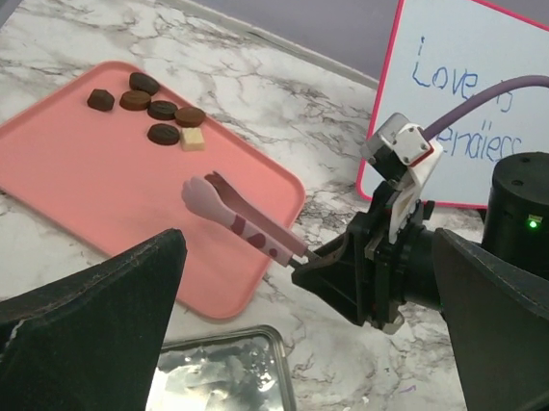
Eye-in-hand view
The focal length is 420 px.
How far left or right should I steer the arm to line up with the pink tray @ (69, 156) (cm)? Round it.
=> left 27 centimetres
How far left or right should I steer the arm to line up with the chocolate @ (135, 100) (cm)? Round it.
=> left 22 centimetres
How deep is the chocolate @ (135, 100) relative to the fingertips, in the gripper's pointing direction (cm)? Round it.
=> ~32 centimetres
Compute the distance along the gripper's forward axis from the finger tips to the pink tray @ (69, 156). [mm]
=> ~228 millimetres
